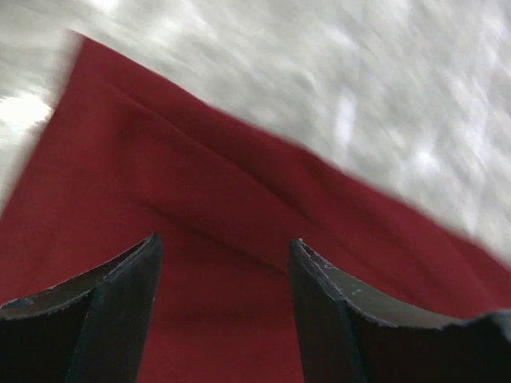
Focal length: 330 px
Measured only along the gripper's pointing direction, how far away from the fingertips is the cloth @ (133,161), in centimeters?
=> 4.8 cm
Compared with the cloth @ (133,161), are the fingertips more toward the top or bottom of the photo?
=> bottom
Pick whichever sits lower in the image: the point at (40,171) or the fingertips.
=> the fingertips
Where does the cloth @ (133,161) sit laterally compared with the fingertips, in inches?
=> 1.9 in left
